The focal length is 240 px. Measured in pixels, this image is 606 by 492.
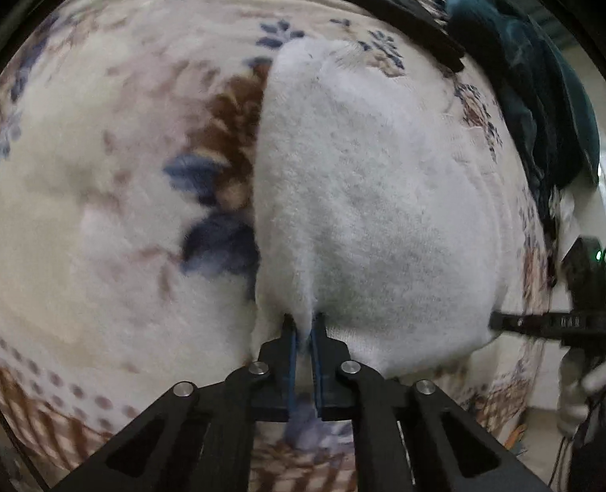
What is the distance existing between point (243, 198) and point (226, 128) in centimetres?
5.8

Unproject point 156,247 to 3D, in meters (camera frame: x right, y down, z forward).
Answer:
(-0.098, 0.000, 0.141)

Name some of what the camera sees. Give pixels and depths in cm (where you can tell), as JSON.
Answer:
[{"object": "black strip", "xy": [401, 22]}, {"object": "floral blanket", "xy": [100, 208], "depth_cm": 11.5}, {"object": "white garment", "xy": [378, 208], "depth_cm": 13.9}, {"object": "dark teal cloth", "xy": [537, 90]}]

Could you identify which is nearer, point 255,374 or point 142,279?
point 255,374

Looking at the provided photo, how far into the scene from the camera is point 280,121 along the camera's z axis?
12.7cm

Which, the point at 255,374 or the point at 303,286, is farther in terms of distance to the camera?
the point at 303,286

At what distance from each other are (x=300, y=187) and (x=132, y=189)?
0.111m

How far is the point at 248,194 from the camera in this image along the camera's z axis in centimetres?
16.6

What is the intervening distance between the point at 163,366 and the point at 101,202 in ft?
0.398

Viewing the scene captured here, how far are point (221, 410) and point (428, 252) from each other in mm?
148

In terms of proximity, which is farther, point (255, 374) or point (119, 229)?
point (119, 229)

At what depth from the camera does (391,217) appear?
141 mm

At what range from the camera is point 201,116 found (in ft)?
0.495

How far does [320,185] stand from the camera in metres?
0.128

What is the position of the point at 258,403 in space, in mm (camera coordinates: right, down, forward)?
(-15, 51, 66)

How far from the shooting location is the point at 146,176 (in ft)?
0.432

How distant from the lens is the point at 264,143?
0.128 m

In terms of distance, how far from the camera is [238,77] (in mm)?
162
